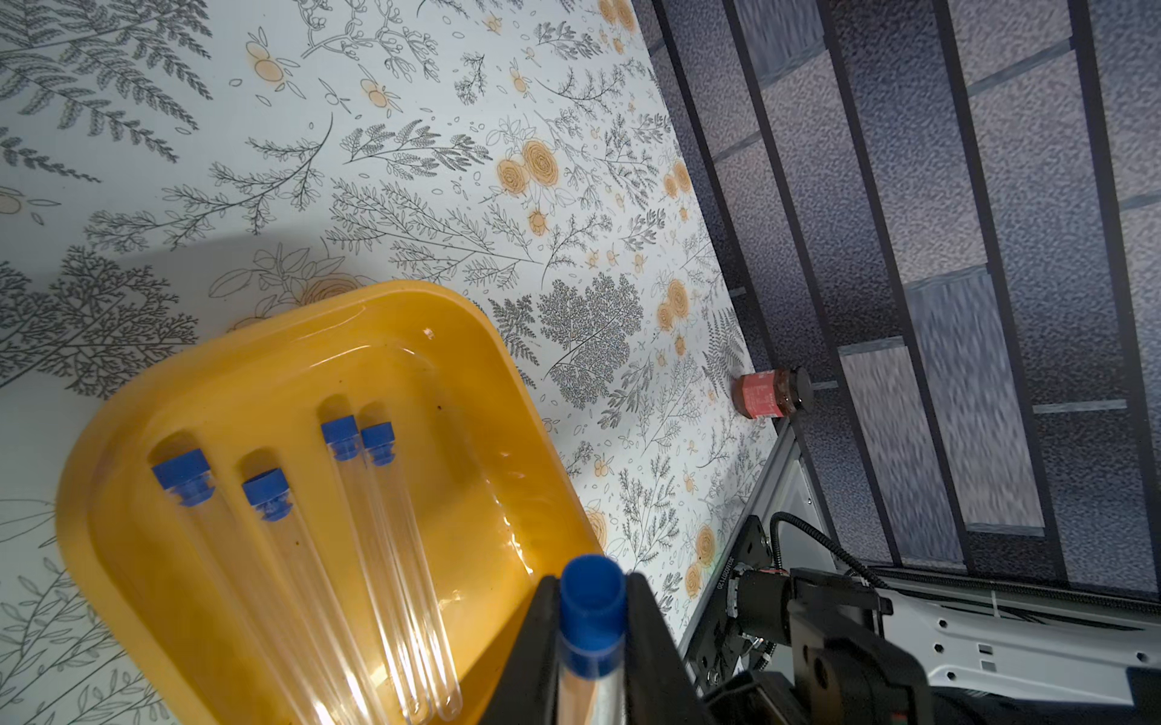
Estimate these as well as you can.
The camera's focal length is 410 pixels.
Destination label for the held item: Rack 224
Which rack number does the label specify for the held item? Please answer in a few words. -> Rack 224.
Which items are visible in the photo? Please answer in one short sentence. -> The photo shows capped clear tubes, a tray, a jar, a patterned table surface and parts of robotic equipment.
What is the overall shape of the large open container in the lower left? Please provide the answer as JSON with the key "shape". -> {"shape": "rounded rectangle"}
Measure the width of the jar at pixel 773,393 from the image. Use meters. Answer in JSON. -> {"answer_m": 0.055}
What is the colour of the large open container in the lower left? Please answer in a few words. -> Yellow-orange.
